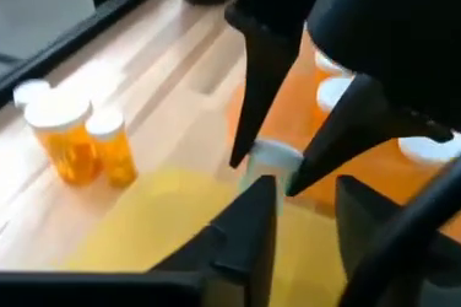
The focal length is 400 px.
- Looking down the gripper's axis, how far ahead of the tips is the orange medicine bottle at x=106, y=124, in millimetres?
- 174 millimetres
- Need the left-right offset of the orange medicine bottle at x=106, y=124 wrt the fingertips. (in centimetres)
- Left: 13.4 centimetres
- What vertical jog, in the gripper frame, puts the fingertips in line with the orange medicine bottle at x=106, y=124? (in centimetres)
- Down: 4.2 centimetres
